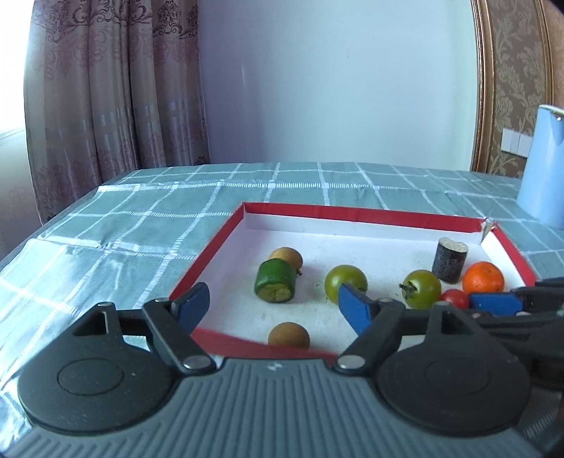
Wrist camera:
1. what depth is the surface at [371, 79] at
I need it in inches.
35.3 inches
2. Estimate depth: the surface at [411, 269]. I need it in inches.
9.4 inches
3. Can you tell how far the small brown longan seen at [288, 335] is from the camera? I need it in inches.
6.1 inches
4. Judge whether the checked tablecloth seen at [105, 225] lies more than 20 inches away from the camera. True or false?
false
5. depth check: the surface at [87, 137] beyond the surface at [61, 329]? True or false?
true
